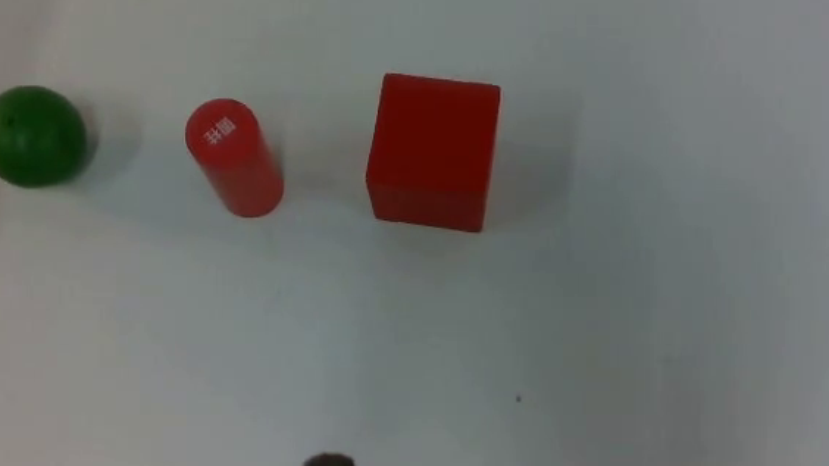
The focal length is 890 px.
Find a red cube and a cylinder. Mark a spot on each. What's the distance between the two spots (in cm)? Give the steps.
Red cube: at (435, 152), depth ≈ 35.0 cm
Cylinder: at (232, 158), depth ≈ 34.6 cm
Difference across the image ≈ 7.8 cm
Depth difference = 35.0 - 34.6 = 0.4 cm
Straight-line distance = sqrt(difference across the image^2 + depth difference^2) = sqrt(7.8^2 + 0.4^2) = 7.8 cm
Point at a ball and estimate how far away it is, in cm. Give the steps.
Pixel: (31, 137)
Edge pixels: (34, 85), (34, 187)
Size in the image = 187 - 85 = 102 px
Real size ≈ 4.3 cm
Depth = focal length * real size / size in the image = 890 * 4.3 / 102 = 37.5 cm
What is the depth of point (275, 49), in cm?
42.7
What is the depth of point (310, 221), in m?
0.399
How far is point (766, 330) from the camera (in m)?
0.371
